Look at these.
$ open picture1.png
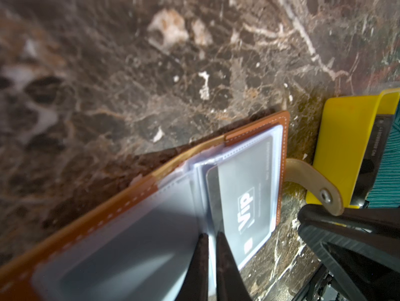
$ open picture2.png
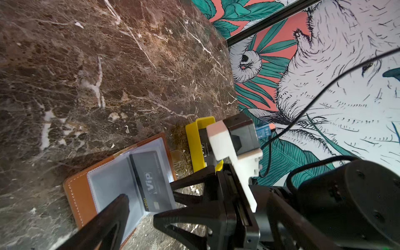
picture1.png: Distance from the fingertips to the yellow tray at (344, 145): 143 millimeters.
